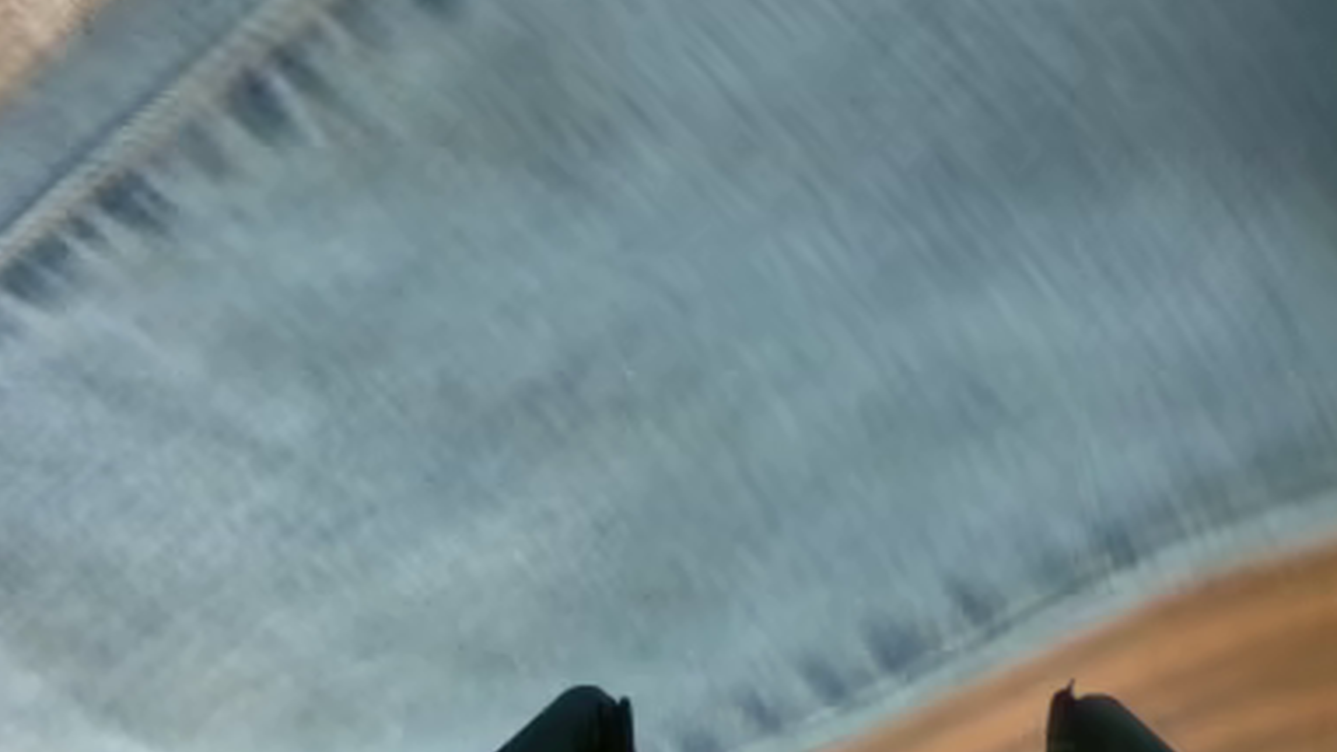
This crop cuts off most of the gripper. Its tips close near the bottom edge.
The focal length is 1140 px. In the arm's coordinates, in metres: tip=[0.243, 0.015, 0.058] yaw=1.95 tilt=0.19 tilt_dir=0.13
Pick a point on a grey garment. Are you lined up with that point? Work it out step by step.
Grey garment: at (901, 166)
Spot straight below the gripper: (867, 284)
Gap right in the image ≈ 0.004 m
Gap up in the image ≈ 0.018 m
Image right, in the arm's axes = (cos(yaw), sin(yaw)) = (cos(1.95), sin(1.95)) = (-0.370, 0.929)
Image up, in the arm's axes = (-sin(yaw), cos(yaw)) = (-0.929, -0.370)
Move = gap right × image right + gap up × image up = 0.004 × (-0.370, 0.929) + 0.018 × (-0.929, -0.370) = (-0.018, -0.003) m
Goal = tip + move = (0.243, 0.015) + (-0.018, -0.003) = (0.225, 0.012) m
Length of the move = √((-0.018)² + (-0.003)²) = 0.018 m
Lined up (within 0.02 m)? 0.018 < 0.02, so yes
